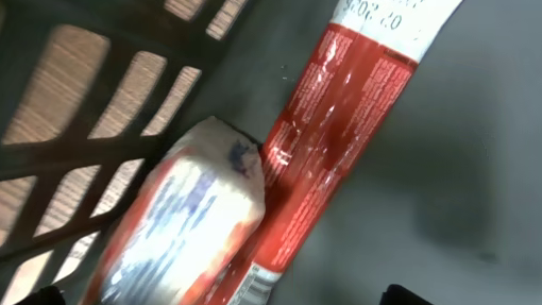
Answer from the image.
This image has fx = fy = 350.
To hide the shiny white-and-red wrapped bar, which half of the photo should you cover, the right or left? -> left
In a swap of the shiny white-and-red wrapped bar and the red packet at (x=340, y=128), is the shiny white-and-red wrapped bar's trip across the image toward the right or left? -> right
